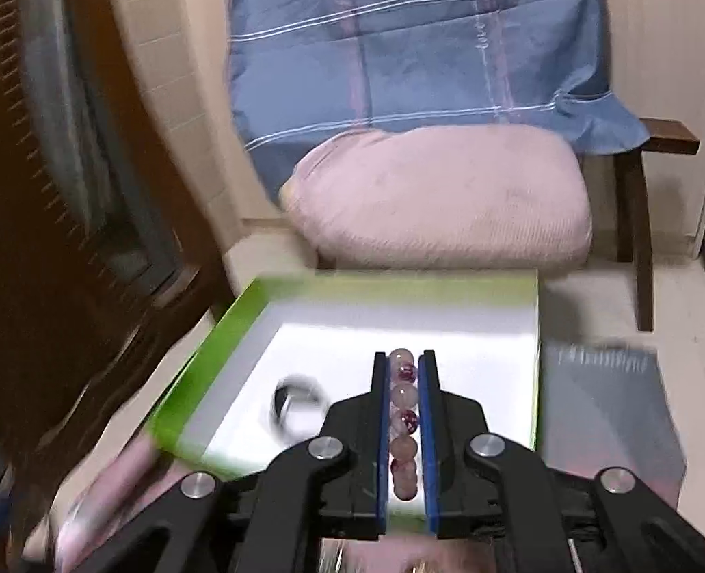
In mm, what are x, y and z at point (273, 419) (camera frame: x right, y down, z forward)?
(-68, 112, 340)

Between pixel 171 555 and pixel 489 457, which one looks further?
pixel 489 457

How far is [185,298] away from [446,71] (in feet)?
2.61

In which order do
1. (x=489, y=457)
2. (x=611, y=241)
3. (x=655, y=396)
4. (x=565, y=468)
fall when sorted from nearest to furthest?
(x=489, y=457)
(x=565, y=468)
(x=655, y=396)
(x=611, y=241)

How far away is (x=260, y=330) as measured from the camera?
42.8 cm

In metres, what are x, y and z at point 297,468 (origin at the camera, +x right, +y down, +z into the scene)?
(-0.011, 0.033, 0.071)

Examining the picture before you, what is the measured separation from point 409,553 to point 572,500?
222mm

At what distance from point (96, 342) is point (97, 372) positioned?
1.00 inches

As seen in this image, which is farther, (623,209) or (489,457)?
(623,209)

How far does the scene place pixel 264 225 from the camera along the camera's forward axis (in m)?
1.54

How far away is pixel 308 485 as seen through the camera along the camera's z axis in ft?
0.22

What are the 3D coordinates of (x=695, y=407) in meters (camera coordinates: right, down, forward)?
(0.686, 0.266, 0.621)

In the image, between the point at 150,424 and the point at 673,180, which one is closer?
the point at 150,424

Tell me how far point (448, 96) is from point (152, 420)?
888 millimetres

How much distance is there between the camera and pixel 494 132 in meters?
0.60

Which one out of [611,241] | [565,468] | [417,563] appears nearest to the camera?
[417,563]

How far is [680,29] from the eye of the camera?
2.001ft

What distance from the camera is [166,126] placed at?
1.19m

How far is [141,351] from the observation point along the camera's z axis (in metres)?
0.34

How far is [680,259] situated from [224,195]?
1542 millimetres

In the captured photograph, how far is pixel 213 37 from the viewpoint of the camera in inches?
43.16

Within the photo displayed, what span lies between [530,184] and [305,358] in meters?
0.32

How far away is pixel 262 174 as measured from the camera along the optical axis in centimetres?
100.0
